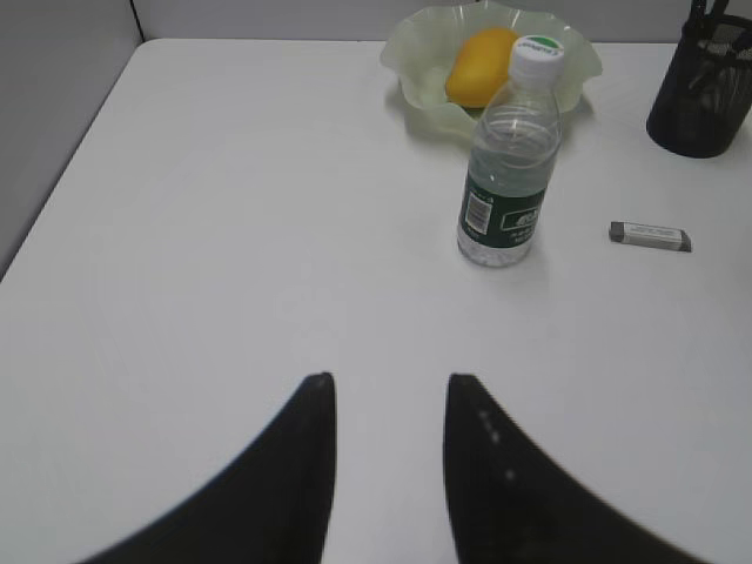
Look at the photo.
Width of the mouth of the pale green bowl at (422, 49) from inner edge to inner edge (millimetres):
187
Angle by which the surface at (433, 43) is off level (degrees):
56
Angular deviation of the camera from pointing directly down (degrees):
39
